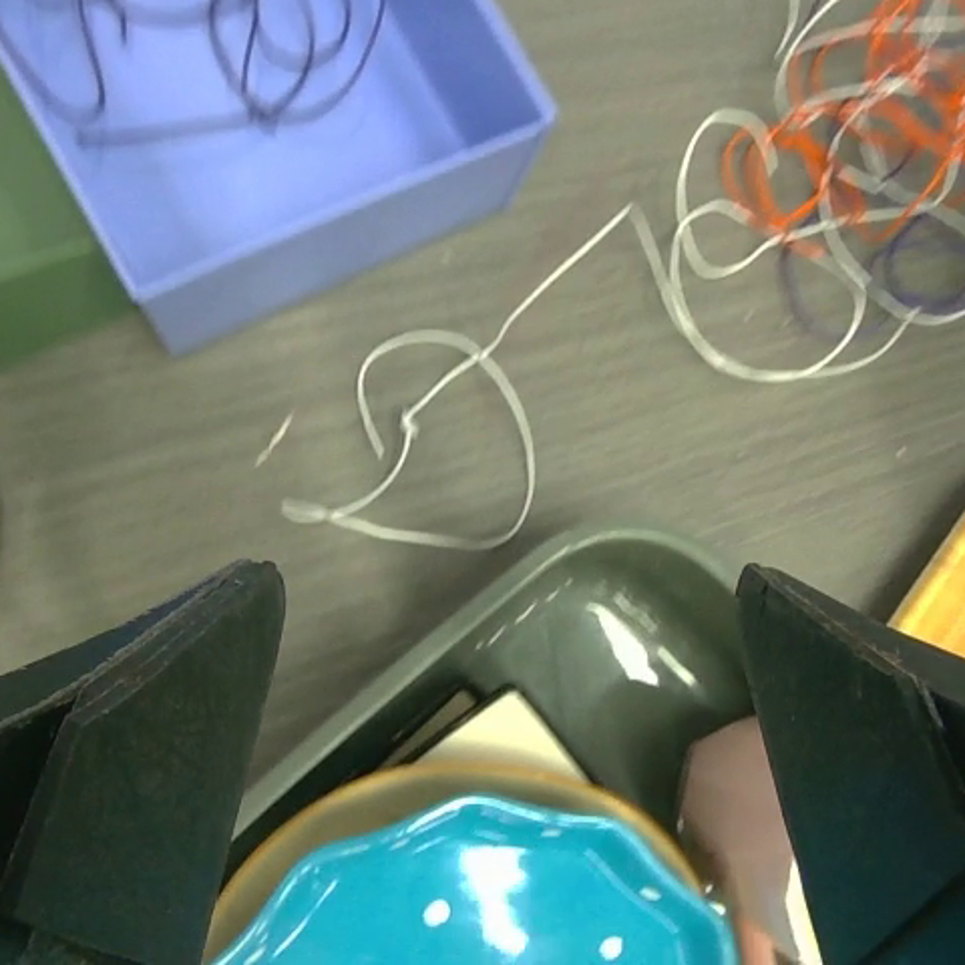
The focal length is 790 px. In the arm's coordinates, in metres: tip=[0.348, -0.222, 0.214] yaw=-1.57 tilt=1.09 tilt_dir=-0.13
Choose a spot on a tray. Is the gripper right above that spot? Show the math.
Tray: pixel (612, 624)
Where the gripper would land: (401, 617)
Gap right in the image ~ 0.092 m
Gap up in the image ~ -0.002 m
Image right, in the arm's axes = (cos(yaw), sin(yaw)) = (cos(-1.57), sin(-1.57)) = (0.001, -1.000)
Image up, in the arm's axes = (-sin(yaw), cos(yaw)) = (1.000, 0.001)
Move = gap right * image right + gap up * image up = 0.092 * (0.001, -1.000) + (-0.002) * (1.000, 0.001) = (-0.002, -0.092) m
Goal = tip + move = (0.348, -0.222) + (-0.002, -0.092) = (0.346, -0.314) m
Length of the move = sqrt((-0.002)**2 + (-0.092)**2) = 0.092 m
Lined up (within 0.02 m)? 0.092 >= 0.02, so no
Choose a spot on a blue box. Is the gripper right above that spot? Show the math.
Blue box: pixel (232, 222)
Where the gripper would land: (401, 617)
Gap right in the image ~ -0.078 m
Gap up in the image ~ 0.165 m
Image right, in the arm's axes = (cos(yaw), sin(yaw)) = (cos(-1.57), sin(-1.57)) = (0.001, -1.000)
Image up, in the arm's axes = (-sin(yaw), cos(yaw)) = (1.000, 0.001)
Move = gap right * image right + gap up * image up = -0.078 * (0.001, -1.000) + 0.165 * (1.000, 0.001) = (0.165, 0.078) m
Goal = tip + move = (0.348, -0.222) + (0.165, 0.078) = (0.513, -0.144) m
Length of the move = sqrt(0.165**2 + 0.078**2) = 0.183 m
Lined up (within 0.02 m)? 0.183 >= 0.02, so no
